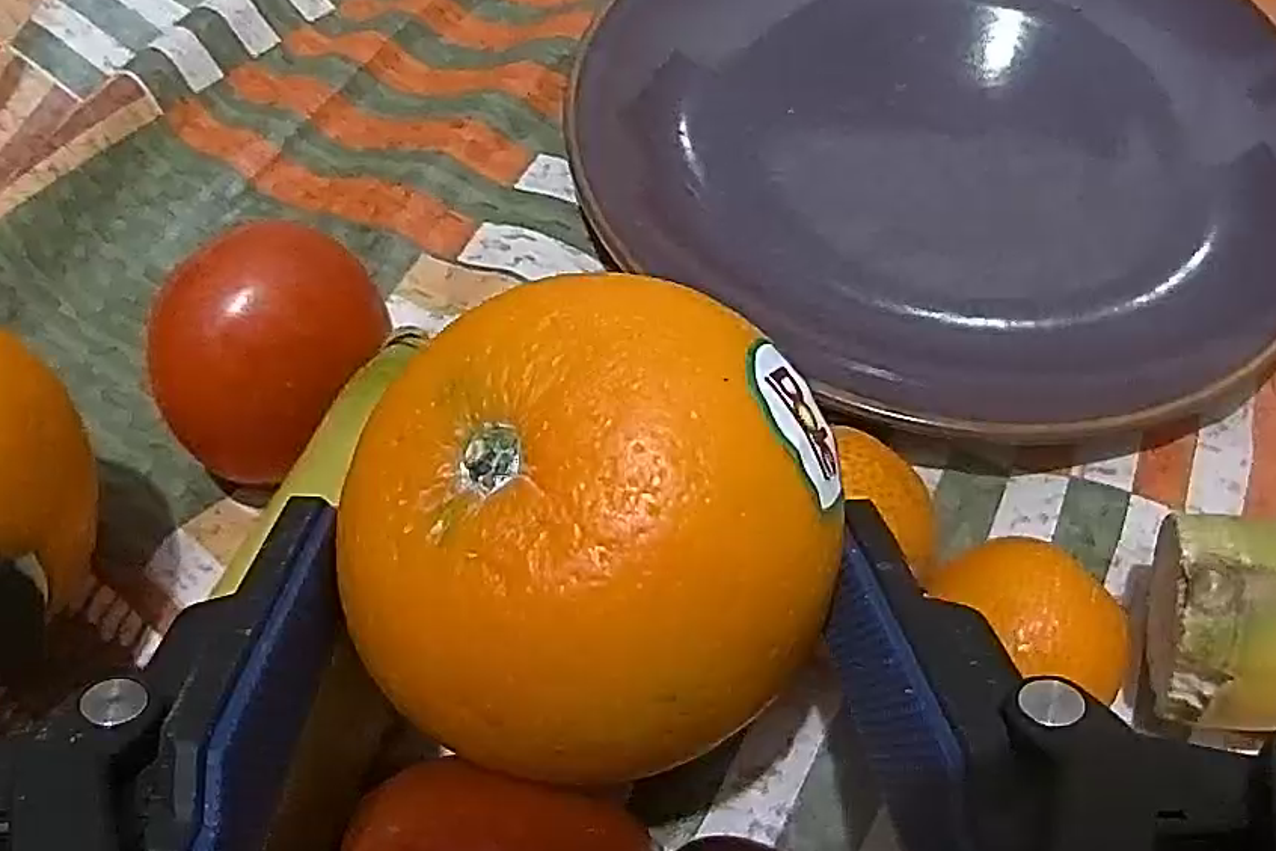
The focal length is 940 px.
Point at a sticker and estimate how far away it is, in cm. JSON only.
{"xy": [780, 385], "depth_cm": 10.2}
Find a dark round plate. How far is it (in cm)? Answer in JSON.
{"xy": [990, 147], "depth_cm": 20.5}
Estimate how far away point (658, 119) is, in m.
0.22
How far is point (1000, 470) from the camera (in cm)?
15.4
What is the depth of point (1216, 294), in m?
0.16
